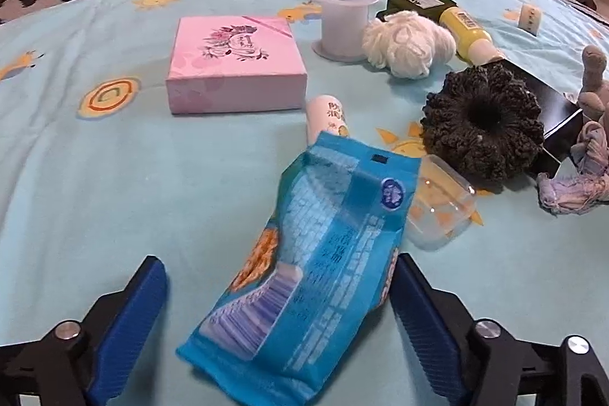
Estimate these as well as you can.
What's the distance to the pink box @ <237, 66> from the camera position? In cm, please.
Approximately 17.8 centimetres.
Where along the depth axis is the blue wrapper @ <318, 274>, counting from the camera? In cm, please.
Roughly 9.4 centimetres from the viewpoint.
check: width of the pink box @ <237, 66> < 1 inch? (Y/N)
N
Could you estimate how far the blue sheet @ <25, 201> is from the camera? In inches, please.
Somewhere near 5.5 inches.
